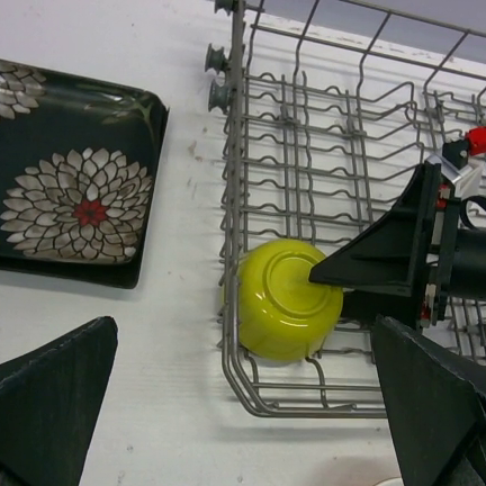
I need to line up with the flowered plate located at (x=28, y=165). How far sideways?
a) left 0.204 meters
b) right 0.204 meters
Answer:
a
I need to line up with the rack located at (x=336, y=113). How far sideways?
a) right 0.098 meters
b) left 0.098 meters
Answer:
a
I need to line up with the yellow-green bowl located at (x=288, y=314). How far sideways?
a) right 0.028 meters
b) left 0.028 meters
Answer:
a
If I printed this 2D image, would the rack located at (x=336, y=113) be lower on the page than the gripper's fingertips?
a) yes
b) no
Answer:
b
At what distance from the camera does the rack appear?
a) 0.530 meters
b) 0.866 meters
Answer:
a
